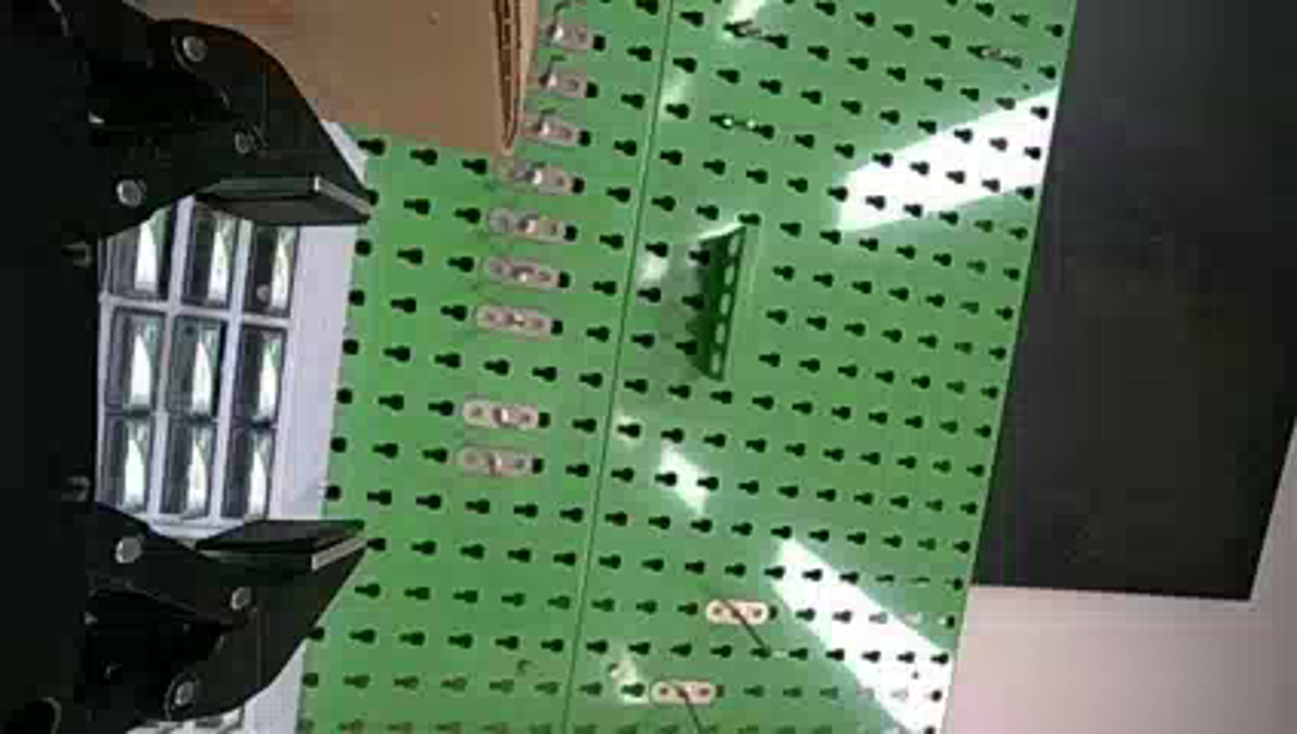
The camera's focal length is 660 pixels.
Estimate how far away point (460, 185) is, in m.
0.697
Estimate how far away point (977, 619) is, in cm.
103.9
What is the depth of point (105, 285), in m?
0.495
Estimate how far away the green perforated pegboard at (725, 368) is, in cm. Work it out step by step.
Actual size ≈ 79.2 cm
Endpoints: (353, 328), (1001, 398)
Apparent size = √((1001 - 353)² + (398 - 328)²) = 652 px
Depth = focal length · actual size / apparent size = 660 · 79.2 / 652 = 80.2 cm
